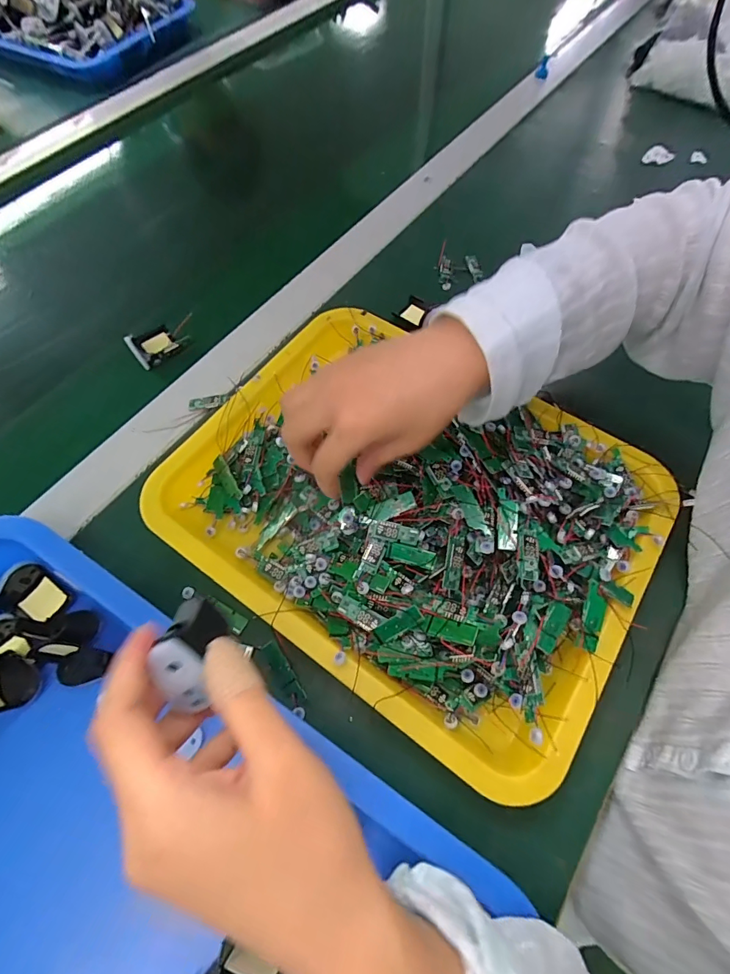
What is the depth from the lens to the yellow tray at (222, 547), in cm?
31.8
